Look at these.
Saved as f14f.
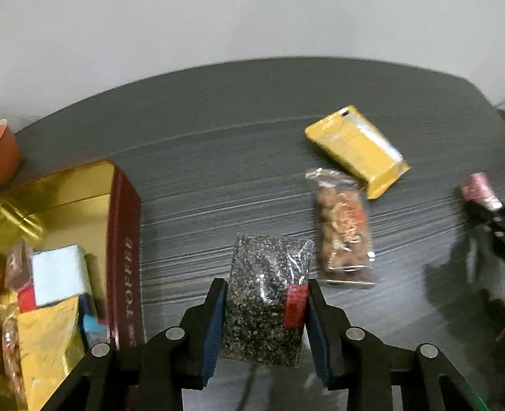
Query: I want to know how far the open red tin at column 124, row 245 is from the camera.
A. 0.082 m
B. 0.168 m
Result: B. 0.168 m
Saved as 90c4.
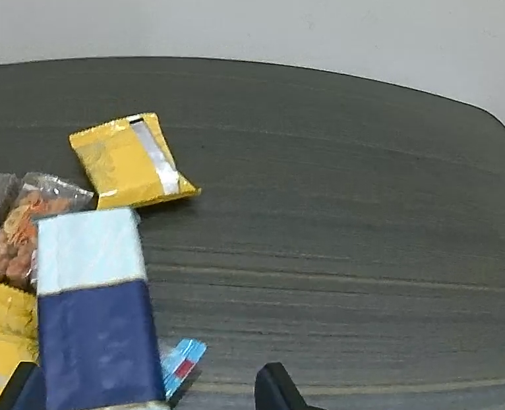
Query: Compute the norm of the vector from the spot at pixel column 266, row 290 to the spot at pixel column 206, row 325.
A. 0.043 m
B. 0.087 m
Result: A. 0.043 m
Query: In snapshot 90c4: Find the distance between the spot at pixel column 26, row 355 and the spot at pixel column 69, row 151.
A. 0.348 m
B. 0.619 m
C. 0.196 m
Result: C. 0.196 m
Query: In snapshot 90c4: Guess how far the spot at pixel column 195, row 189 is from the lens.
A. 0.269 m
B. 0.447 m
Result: A. 0.269 m
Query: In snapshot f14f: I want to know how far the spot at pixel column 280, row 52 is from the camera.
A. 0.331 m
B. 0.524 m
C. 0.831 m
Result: A. 0.331 m
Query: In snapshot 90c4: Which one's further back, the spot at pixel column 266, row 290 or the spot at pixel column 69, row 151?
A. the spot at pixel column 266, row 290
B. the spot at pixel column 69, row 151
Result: B. the spot at pixel column 69, row 151
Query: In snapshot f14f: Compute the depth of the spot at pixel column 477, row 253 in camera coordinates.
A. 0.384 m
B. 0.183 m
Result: B. 0.183 m
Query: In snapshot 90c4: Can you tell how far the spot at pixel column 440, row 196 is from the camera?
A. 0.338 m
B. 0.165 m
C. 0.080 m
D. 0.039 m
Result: A. 0.338 m
